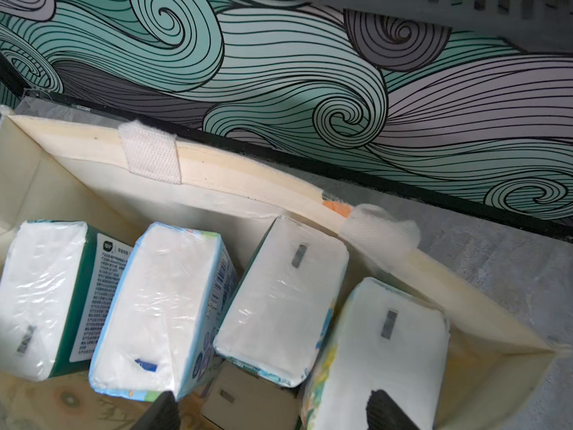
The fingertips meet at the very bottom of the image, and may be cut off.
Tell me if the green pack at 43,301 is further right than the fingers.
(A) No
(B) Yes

A

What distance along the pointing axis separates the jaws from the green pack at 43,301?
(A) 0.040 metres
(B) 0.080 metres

B

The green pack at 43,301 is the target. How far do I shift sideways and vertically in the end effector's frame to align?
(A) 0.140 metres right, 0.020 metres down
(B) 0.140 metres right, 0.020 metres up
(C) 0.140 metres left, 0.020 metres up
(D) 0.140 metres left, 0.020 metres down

D

